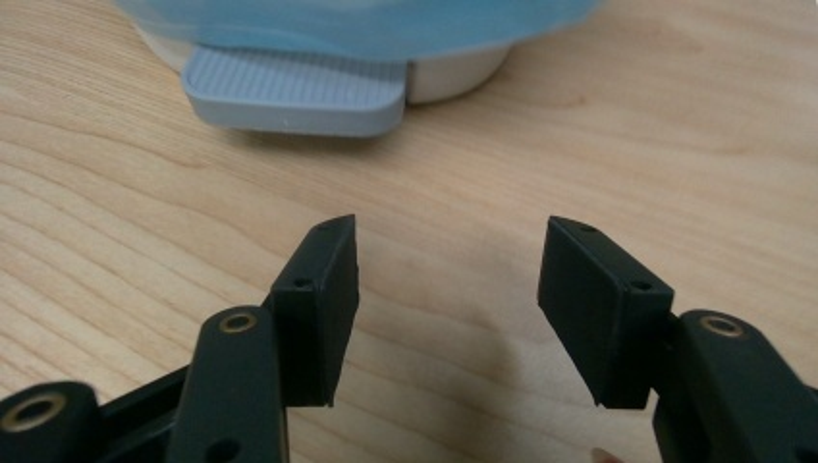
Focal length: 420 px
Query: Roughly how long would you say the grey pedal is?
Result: 63 millimetres
